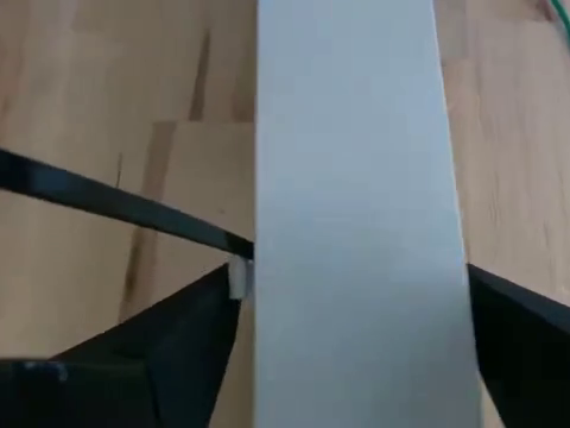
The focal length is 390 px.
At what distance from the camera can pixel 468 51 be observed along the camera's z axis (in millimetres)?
158

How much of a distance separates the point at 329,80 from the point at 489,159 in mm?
85

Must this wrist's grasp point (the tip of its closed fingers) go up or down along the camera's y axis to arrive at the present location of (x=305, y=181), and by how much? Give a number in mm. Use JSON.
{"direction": "up", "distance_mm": 27}

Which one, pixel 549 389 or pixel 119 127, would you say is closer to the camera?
pixel 549 389

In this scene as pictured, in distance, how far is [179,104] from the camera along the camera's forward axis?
0.16 m

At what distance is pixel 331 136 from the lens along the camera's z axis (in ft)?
0.30

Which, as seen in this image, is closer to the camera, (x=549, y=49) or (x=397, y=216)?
(x=397, y=216)

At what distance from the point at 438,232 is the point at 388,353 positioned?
2.9 cm

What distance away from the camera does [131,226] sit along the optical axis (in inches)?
5.87

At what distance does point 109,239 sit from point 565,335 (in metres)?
0.14

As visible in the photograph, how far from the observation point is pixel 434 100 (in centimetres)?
9.4

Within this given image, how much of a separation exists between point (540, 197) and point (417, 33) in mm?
85

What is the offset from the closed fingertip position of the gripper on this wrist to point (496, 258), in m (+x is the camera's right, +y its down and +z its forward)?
(0.059, -0.003, 0.027)

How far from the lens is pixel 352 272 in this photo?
83mm

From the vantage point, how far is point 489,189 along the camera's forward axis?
0.465ft

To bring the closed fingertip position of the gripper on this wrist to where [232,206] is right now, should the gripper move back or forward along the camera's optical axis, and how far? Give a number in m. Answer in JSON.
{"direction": "forward", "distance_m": 0.040}

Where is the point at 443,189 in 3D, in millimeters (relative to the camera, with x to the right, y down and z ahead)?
(37, -6, 88)

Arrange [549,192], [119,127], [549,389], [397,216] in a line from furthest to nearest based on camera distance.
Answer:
[119,127] → [549,192] → [397,216] → [549,389]

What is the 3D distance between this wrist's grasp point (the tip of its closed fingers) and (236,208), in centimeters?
5.8

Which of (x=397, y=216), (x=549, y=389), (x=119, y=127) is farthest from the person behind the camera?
(x=119, y=127)

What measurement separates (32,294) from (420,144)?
0.14m

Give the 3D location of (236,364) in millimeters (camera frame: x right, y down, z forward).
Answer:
(-16, 51, 133)

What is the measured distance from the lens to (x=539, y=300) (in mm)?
79

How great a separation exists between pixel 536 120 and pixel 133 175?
16.2cm

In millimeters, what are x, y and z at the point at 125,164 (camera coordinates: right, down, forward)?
(-62, -19, 156)

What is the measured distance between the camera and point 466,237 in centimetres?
13.8

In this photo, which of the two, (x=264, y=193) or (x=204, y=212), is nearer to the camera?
(x=264, y=193)
